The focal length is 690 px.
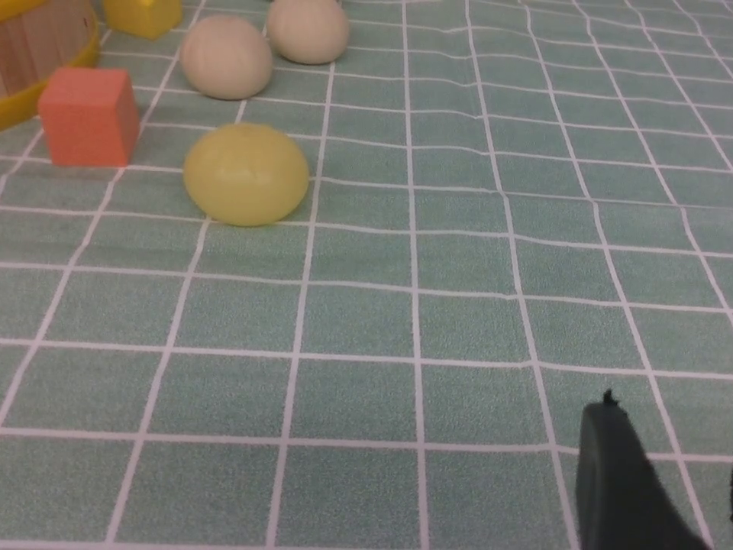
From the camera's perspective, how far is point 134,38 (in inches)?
18.20

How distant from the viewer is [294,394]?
25.8 centimetres

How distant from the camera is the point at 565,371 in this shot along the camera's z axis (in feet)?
0.887

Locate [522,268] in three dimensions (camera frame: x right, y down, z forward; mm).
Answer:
(72, -3, 315)

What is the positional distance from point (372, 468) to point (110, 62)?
32.3cm

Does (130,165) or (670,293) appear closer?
(670,293)

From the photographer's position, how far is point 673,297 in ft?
0.999

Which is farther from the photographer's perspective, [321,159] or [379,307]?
[321,159]

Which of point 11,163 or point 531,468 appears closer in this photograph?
point 531,468

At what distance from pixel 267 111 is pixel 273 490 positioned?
9.64 inches

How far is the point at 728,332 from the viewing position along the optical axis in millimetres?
289

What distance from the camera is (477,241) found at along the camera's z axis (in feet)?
1.075

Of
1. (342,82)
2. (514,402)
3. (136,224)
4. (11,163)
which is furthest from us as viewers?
(342,82)

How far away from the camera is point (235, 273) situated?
1.002 ft

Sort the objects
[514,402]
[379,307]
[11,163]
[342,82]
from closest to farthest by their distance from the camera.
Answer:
[514,402] < [379,307] < [11,163] < [342,82]

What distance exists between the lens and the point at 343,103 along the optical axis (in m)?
0.418

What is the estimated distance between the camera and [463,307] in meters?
0.294

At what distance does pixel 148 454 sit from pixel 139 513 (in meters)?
0.021

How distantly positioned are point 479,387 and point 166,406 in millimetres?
115

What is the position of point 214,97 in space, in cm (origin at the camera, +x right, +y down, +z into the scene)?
(-8.8, -10.4, 41.5)

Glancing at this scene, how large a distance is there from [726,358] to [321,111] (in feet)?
0.837

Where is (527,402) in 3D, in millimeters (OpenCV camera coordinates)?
(61, 48, 258)

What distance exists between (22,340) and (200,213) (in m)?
0.097
